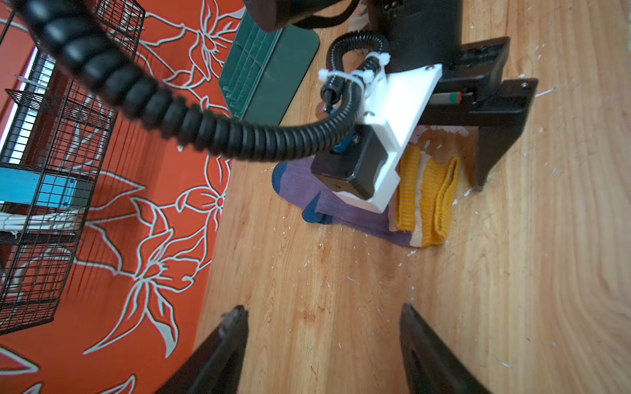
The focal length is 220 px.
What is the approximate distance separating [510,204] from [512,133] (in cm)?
7.9

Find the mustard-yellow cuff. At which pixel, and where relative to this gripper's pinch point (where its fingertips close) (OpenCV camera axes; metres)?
[423,201], offset (0.104, -0.041, 0.127)

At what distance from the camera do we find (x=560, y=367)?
14.5cm

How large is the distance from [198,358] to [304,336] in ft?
0.933

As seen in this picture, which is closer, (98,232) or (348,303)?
(348,303)

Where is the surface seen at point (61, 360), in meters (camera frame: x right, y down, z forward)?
(-0.536, 0.329, 0.456)

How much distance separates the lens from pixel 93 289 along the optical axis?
1.599 feet

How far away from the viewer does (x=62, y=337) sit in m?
0.457

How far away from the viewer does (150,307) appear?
0.554 m

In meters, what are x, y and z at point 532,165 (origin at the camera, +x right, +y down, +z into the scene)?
(0.168, -0.018, 0.175)

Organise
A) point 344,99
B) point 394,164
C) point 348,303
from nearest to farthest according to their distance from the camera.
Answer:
point 344,99
point 394,164
point 348,303

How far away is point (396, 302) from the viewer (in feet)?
0.757

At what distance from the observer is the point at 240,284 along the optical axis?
18.65 inches

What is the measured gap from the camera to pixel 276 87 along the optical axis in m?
0.439

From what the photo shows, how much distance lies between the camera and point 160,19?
1.885 ft

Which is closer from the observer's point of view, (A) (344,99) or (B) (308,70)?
(A) (344,99)

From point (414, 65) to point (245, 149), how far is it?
129mm

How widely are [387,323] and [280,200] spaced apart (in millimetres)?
271
